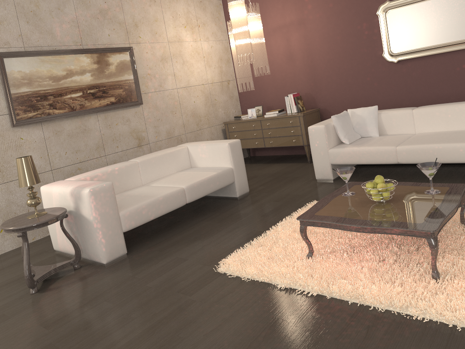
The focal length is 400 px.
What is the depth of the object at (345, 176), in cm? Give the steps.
Edges: (345, 166), (345, 196)
True size ≈ 21.8 cm
Size in the image = 196 - 166 = 30 px
Depth = focal length × true size / size in the image = 400 × 21.8 / 30 = 290.7 cm
